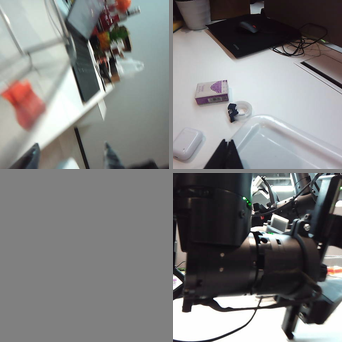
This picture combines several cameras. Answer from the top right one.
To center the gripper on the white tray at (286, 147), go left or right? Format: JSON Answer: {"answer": "right"}
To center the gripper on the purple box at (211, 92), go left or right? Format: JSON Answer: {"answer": "left"}
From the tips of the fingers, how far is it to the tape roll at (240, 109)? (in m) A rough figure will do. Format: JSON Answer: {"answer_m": 0.24}
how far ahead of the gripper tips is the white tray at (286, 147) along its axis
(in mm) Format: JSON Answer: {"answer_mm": 112}
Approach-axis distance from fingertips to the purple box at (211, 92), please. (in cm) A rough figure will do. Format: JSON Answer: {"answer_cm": 24}
